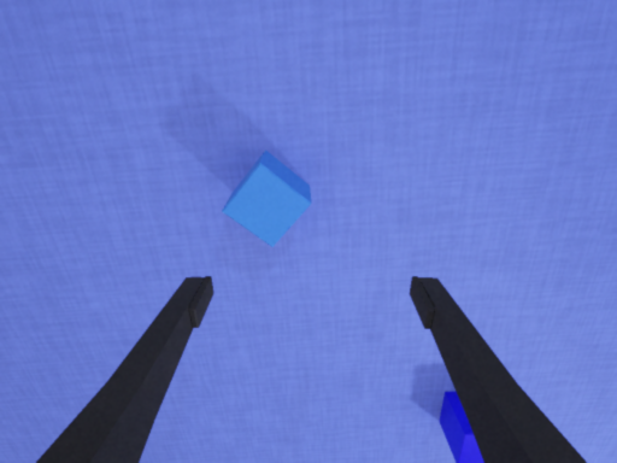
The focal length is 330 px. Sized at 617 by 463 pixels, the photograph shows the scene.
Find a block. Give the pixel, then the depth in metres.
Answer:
(269, 199), 0.169 metres

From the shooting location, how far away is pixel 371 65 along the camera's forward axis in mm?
174

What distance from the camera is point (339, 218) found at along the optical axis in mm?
210

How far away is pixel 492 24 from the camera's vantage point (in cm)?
16.8

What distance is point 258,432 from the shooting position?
0.967 feet

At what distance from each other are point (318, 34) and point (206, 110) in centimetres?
7.1

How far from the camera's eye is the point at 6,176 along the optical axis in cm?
19.3

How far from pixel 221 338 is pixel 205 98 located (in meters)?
0.167

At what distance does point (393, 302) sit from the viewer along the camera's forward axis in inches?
9.41

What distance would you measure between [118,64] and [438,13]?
164 mm

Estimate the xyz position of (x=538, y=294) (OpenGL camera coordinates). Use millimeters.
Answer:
(167, -46, -240)

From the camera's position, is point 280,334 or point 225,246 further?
point 280,334

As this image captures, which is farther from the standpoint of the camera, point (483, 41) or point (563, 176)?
point (563, 176)

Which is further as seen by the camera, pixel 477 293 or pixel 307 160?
pixel 477 293

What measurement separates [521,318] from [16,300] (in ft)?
1.192

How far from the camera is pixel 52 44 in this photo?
0.166m

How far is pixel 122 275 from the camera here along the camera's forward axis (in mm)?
223

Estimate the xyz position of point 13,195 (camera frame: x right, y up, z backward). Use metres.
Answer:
(-0.176, 0.021, -0.198)
